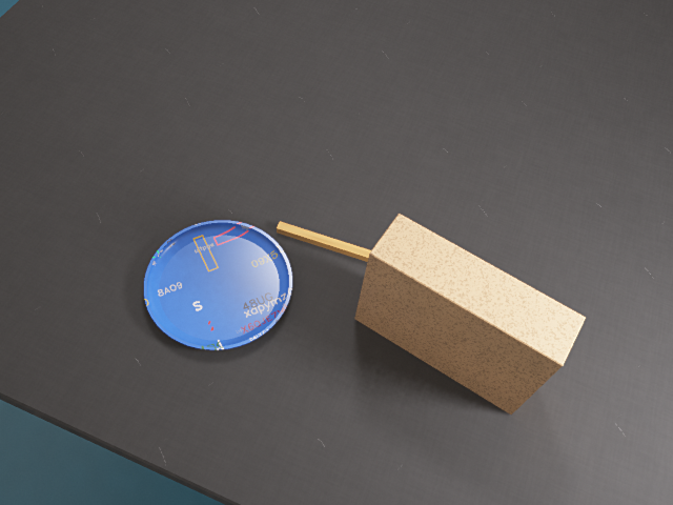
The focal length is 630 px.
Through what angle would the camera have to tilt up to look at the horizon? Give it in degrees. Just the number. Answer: 59
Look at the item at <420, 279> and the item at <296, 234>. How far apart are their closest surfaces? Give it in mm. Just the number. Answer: 20
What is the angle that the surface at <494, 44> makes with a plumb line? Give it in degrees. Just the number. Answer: 90
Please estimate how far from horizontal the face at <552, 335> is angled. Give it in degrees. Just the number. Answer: 0
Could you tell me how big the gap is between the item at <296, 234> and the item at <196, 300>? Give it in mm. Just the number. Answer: 14
